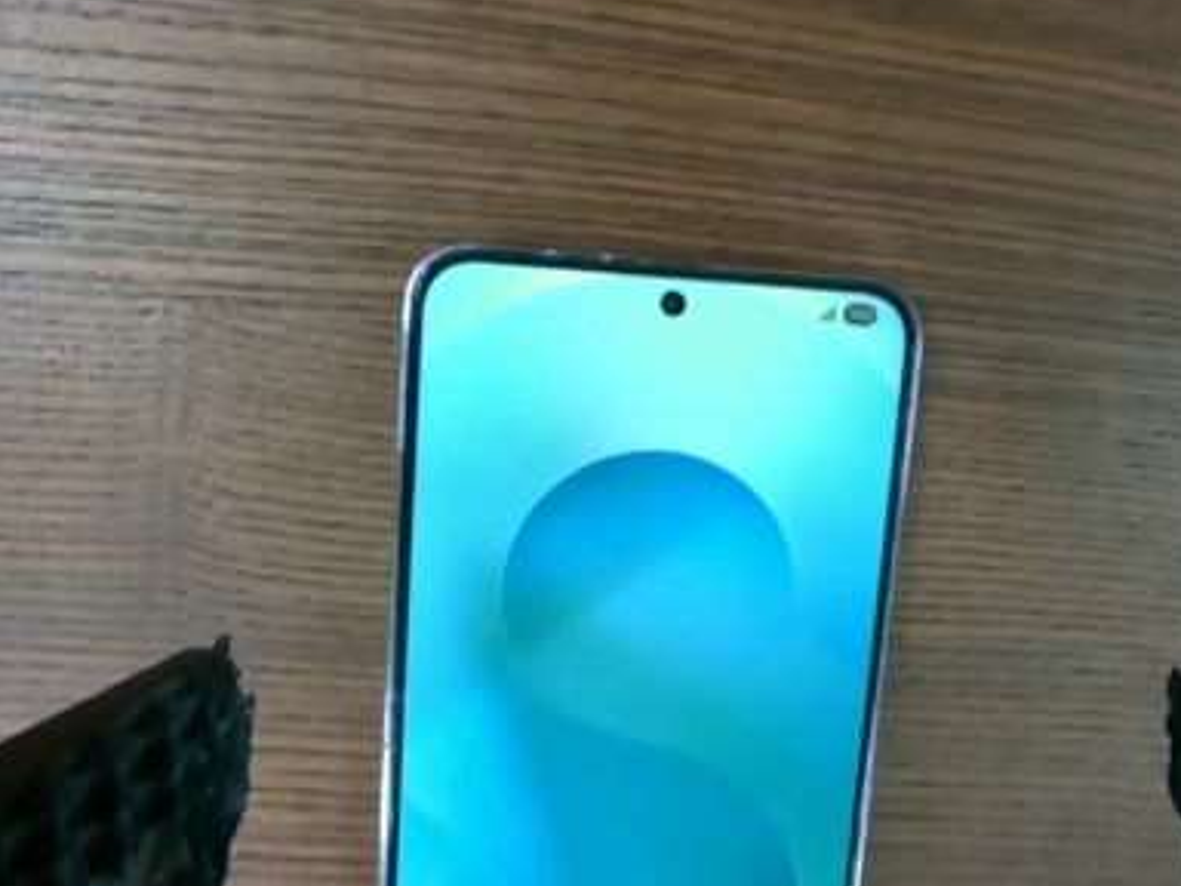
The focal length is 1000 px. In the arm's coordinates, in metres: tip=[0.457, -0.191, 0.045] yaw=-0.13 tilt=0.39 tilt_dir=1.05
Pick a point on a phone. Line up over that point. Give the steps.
Phone: at (656, 407)
Going straight down, the gripper lands at: (670, 562)
Gap right in the image ≈ -0.002 m
Gap up in the image ≈ 0.023 m
Image right, in the arm's axes = (cos(yaw), sin(yaw)) = (cos(-0.13), sin(-0.13)) = (0.992, -0.130)
Image up, in the arm's axes = (-sin(yaw), cos(yaw)) = (0.130, 0.992)
Move = gap right · image right + gap up · image up = -0.002 · (0.992, -0.130) + 0.023 · (0.130, 0.992) = (0.001, 0.023) m
Goal = tip + move = (0.457, -0.191) + (0.001, 0.023) = (0.458, -0.168) m
Distance to move = √(0.001² + 0.023²) = 0.023 m
Lined up already (within 0.02 m)? 0.023 ≥ 0.02, so no
